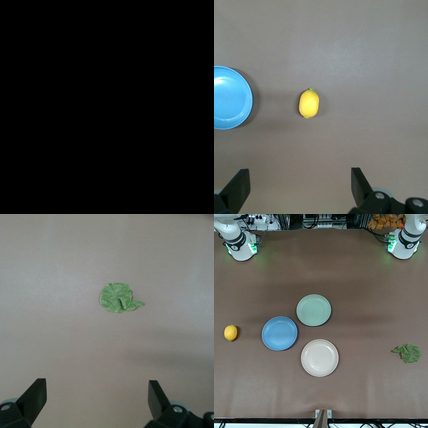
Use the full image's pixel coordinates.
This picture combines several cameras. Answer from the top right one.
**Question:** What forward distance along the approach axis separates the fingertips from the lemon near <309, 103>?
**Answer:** about 34.8 cm

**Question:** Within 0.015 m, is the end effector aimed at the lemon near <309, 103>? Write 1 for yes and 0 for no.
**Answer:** 0

